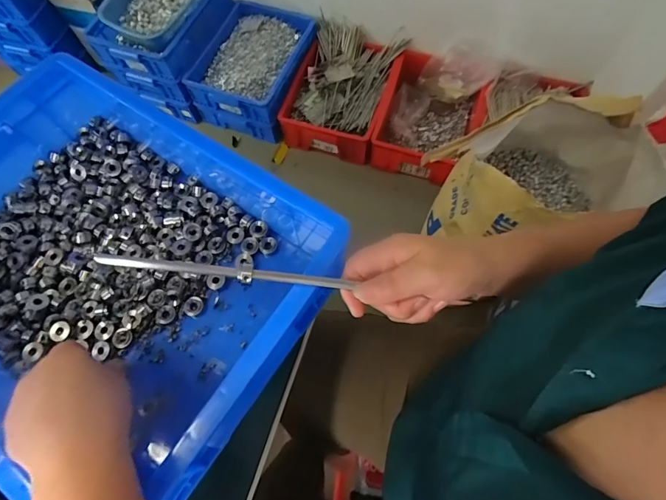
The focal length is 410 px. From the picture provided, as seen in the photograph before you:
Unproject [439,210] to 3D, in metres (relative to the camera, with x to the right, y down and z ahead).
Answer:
(0.267, -0.102, 1.035)

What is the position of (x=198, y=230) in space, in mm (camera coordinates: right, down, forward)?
(-147, -22, 447)

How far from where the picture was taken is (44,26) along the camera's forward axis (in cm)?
140.6

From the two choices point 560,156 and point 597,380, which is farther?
point 560,156

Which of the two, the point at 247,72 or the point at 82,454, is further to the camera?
the point at 247,72

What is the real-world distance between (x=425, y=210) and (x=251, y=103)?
0.686 metres

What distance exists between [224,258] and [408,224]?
1075 mm

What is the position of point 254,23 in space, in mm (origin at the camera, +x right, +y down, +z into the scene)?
(-294, -854, 1505)

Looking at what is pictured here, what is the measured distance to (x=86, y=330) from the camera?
430mm

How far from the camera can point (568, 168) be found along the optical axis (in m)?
0.966

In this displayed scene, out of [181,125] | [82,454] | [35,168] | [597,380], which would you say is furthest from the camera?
[35,168]

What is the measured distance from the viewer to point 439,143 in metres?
1.391

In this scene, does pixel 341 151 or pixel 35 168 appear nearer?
pixel 35 168

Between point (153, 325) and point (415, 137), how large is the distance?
1182mm

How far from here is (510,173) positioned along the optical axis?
98.8cm

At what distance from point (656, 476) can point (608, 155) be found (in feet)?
2.918

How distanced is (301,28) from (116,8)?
2.139 feet

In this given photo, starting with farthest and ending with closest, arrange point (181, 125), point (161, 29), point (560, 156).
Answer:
1. point (161, 29)
2. point (560, 156)
3. point (181, 125)

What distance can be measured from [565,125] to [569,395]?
2.693ft

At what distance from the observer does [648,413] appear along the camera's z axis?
191 mm

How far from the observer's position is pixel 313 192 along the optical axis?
4.617ft

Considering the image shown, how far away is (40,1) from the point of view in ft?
4.519

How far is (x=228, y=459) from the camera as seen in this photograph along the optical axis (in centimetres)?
41.4
